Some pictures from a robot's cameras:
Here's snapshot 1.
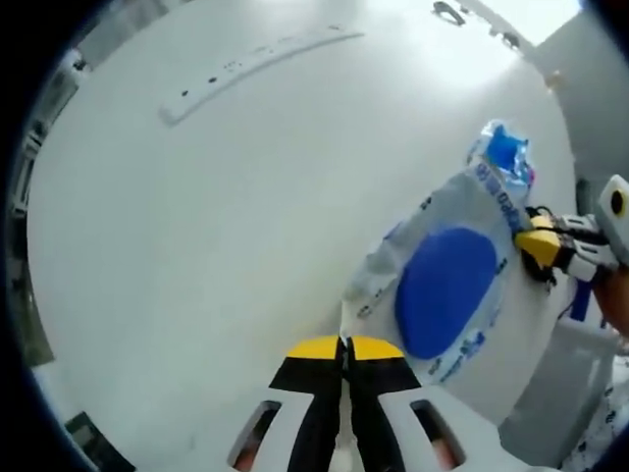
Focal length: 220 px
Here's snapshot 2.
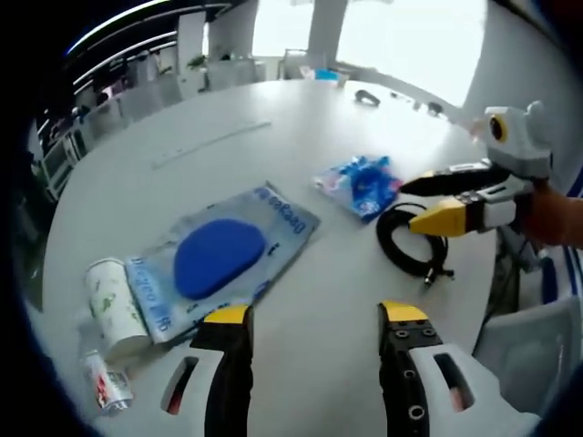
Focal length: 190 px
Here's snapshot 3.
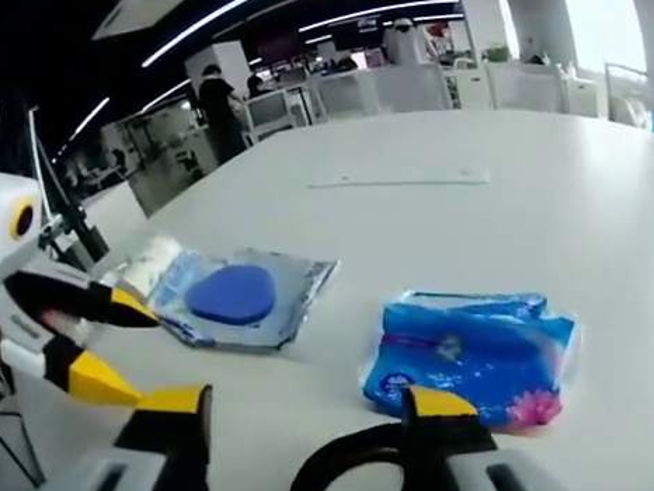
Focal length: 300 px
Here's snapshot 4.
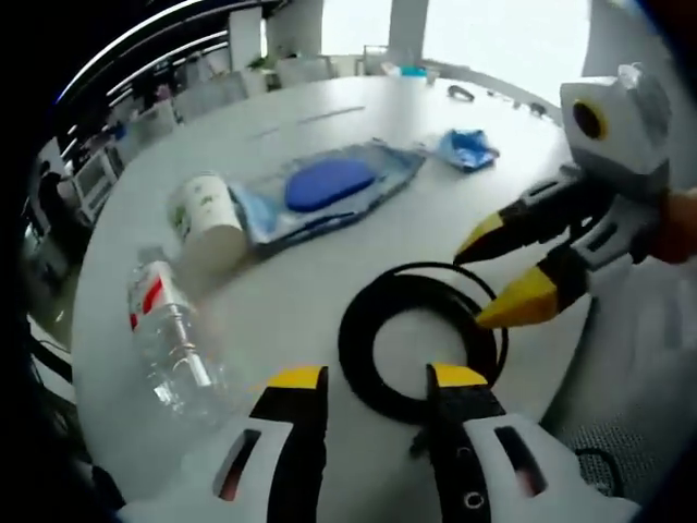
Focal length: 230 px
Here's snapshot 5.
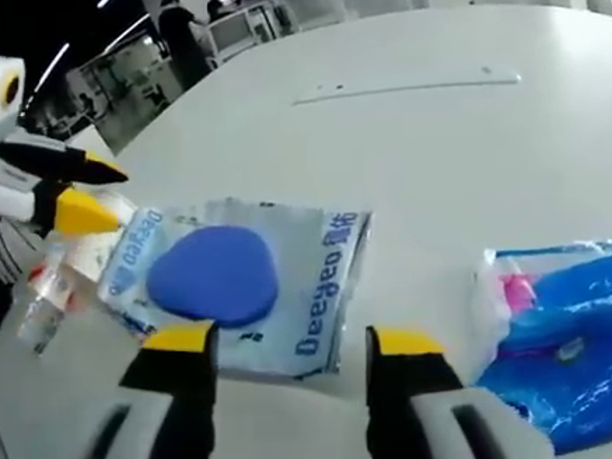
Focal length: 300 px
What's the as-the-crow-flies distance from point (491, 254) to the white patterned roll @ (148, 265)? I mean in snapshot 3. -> That's roughly 0.385 metres.
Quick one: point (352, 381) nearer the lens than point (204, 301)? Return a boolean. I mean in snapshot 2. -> true
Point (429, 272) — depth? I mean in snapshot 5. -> The camera is 0.153 metres from point (429, 272).
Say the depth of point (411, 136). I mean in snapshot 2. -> Somewhere near 0.518 metres.
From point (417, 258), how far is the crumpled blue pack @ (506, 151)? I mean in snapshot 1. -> I get 0.227 metres.
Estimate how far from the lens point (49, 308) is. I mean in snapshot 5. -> 0.206 metres.
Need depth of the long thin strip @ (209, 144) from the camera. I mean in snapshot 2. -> Looks like 0.345 metres.
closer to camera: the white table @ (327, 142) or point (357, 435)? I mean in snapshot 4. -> Looks like point (357, 435).
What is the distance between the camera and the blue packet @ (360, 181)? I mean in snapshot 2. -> About 0.270 metres from the camera.
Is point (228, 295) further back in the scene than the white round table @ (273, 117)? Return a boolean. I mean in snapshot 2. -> false
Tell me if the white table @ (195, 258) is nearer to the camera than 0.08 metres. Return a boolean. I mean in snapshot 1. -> false
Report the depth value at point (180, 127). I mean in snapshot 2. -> Point (180, 127) sits about 0.408 metres away.
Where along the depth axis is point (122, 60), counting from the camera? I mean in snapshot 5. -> Estimated at 3.791 metres.
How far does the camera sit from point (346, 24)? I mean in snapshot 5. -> Point (346, 24) sits about 0.682 metres away.
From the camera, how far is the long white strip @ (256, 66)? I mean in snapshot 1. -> I'd say 0.185 metres.
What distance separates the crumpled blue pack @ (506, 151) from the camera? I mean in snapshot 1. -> 0.184 metres from the camera.
